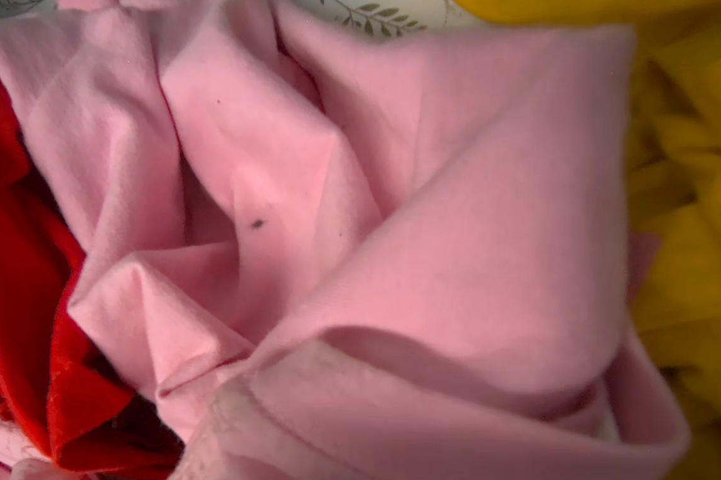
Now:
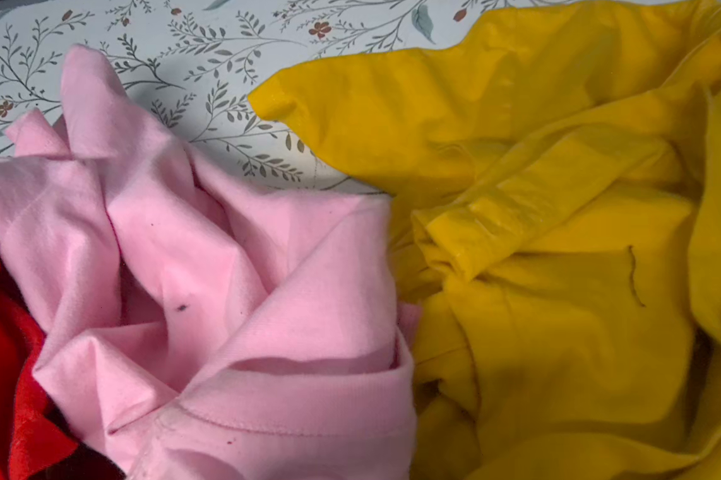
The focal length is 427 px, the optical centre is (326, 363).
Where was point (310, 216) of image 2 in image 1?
[460, 71]
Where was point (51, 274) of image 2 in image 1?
[90, 173]
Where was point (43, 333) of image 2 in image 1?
[83, 255]
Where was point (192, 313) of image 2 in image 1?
[271, 232]
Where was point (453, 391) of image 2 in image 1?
[712, 387]
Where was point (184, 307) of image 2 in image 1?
[260, 223]
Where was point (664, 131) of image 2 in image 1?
out of view
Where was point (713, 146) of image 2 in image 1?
out of view
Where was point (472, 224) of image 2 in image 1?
out of view
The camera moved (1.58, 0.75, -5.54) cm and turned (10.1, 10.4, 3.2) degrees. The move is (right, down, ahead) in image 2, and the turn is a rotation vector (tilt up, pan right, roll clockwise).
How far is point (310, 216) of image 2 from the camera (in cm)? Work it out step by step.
Same point in image 1: (460, 71)
Lens distortion: small, but non-square pixels can throw off triangulation
Depth by eye ≈ 17.2 cm
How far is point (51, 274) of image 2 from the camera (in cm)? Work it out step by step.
Same point in image 1: (90, 173)
Lens distortion: small, but non-square pixels can throw off triangulation
Depth by eye ≈ 18.6 cm
